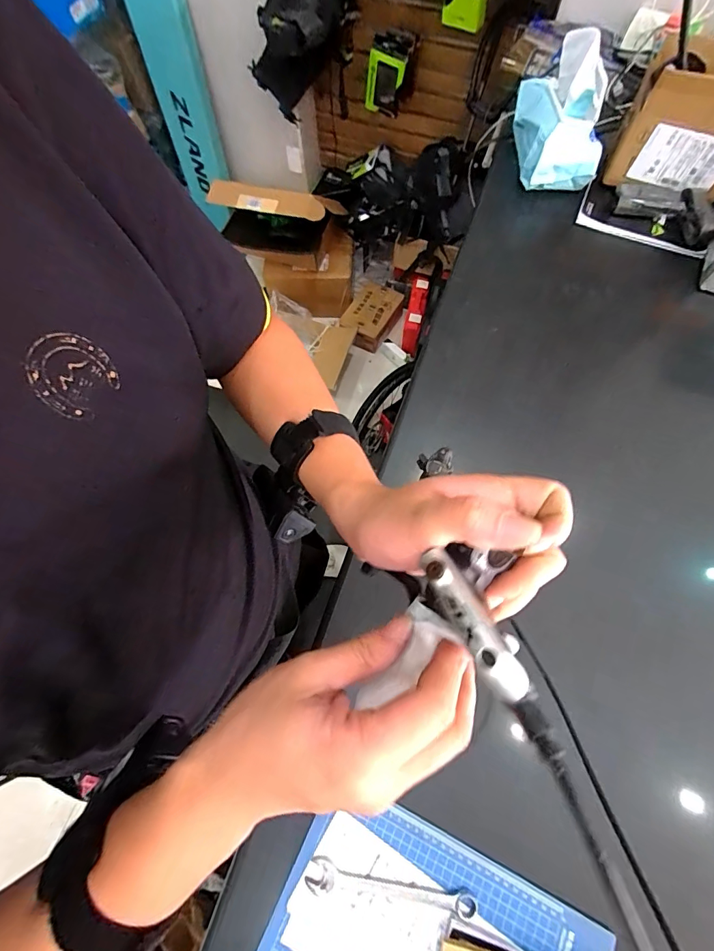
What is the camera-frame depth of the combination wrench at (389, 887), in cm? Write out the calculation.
Opposite edges: (304, 872), (473, 915)
Real size across the view ≈ 17.9 cm
Apparent size = sqrt((473 - 304)^2 + (915 - 872)^2) = 174 px
Focal length ≈ 400 px
Depth = focal length * real size / apparent size = 400 * 17.9 / 174 = 41.1 cm
